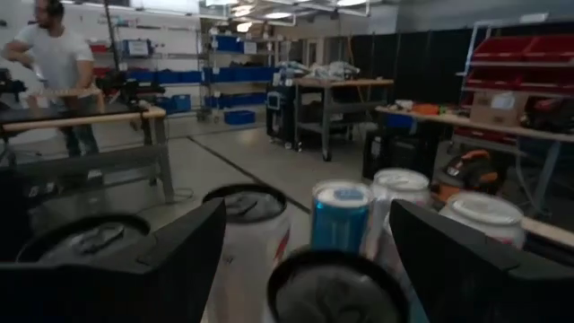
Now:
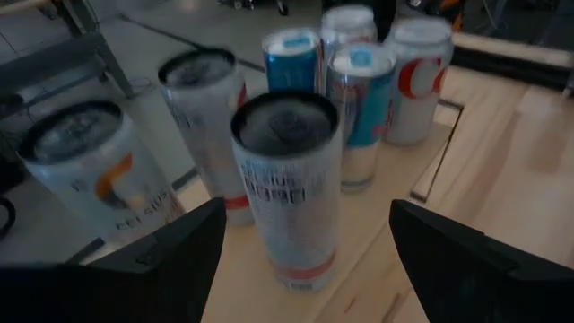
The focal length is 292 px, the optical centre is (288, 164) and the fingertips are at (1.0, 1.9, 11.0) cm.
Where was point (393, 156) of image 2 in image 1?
out of view
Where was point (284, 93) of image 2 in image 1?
[335, 250]
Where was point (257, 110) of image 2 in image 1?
[304, 272]
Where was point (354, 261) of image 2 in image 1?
out of view
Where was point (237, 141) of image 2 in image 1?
[269, 305]
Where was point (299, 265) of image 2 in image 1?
out of view
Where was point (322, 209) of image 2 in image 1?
out of view
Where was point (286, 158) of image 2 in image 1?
out of view
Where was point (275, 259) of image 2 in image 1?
out of view
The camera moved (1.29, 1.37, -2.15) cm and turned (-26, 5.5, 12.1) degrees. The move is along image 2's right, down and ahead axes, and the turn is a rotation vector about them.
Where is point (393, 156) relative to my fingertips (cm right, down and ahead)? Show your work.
Same point in image 1: out of view, so can't triangulate
Depth by eye ≈ 32.8 cm
Right of the camera = (x − centre x) × depth ÷ focal length = (393 − 288) × 32.8 ÷ 292 = 11.8 cm
Down from the camera = (y − centre y) × depth ÷ focal length = (156 − 164) × 32.8 ÷ 292 = -0.9 cm
From the fingertips = (right, down, depth) − fingertips = (11.8, -0.9, 32.8) − (1.0, 1.9, 11.0) = (10.8, -2.8, 21.8) cm
Between the fingers? no
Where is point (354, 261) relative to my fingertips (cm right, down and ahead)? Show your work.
Same point in image 1: out of view, so can't triangulate
Depth by eye ≈ 25.1 cm
Right of the camera = (x − centre x) × depth ÷ focal length = (354 − 288) × 25.1 ÷ 292 = 5.7 cm
Down from the camera = (y − centre y) × depth ÷ focal length = (261 − 164) × 25.1 ÷ 292 = 8.3 cm
From the fingertips = (right, down, depth) − fingertips = (5.7, 8.3, 25.1) − (1.0, 1.9, 11.0) = (4.7, 6.4, 14.1) cm
Between the fingers? no
